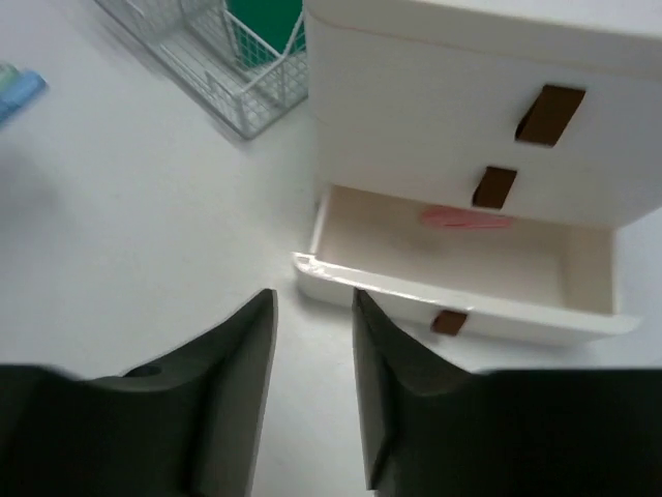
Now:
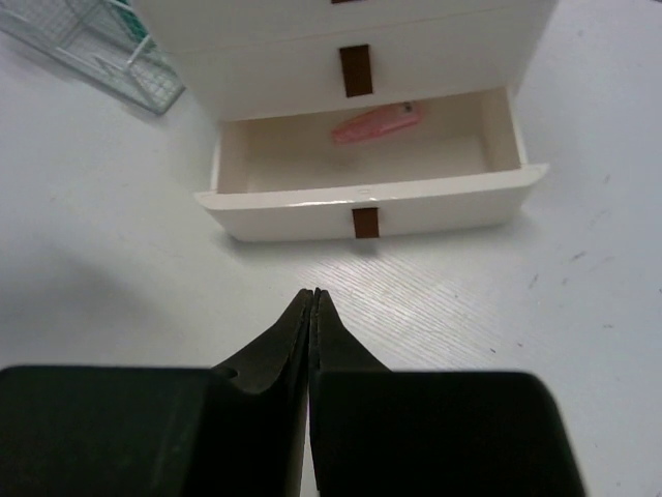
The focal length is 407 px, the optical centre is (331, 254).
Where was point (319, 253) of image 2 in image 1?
hidden
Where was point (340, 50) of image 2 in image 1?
[489, 167]
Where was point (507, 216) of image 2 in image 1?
[573, 345]
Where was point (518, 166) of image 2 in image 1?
[610, 312]
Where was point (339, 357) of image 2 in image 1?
on the gripper
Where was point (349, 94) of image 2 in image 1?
[475, 203]
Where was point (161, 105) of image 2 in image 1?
[252, 131]
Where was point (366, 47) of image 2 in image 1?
[515, 172]
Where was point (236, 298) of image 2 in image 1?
[292, 355]
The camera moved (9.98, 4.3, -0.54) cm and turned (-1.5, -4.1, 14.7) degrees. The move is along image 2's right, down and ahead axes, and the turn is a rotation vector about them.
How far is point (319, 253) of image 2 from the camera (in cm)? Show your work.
Same point in image 1: hidden, so can't triangulate
Estimated depth ~ 37.2 cm
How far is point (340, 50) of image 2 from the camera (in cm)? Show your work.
Same point in image 1: (489, 167)
Lens distortion: small
Without the rotation = (489, 167) rotated by (1.5, 4.1, -14.7) degrees = (494, 111)
Disparity in x = 494 - 340 = 154 px
Pixels from centre = 494 - 331 = 163 px
Depth = (focal length * move right - pixels from centre * move ahead) / disparity = (407 * 9.98 - 163 * (-0.54)) / 154 = (4061.86 - (-88.02)) / 154 = 4149.88 / 154 = 26.9 cm
